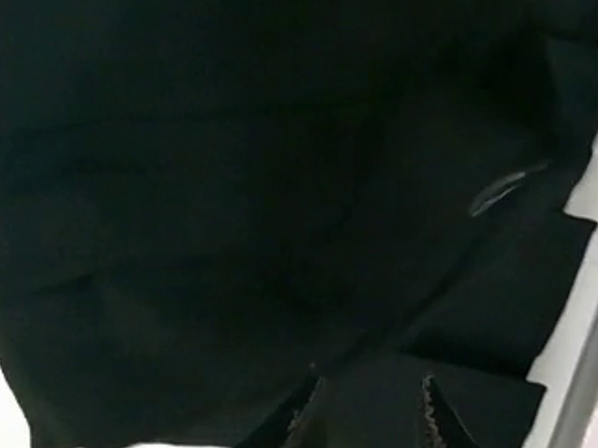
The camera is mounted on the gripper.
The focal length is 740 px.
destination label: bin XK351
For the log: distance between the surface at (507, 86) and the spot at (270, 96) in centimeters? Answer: 8.4
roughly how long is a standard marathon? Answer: a marathon is about 42.2 kilometres long.
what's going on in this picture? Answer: a big piece of very dark, slightly creased fabric fills most of the view, with a small shiny streak on its right side.
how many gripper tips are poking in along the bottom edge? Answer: two of them
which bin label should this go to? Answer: it should go to bin XK351.
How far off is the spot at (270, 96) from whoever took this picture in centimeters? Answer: 24.3
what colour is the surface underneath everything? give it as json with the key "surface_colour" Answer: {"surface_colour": "white"}
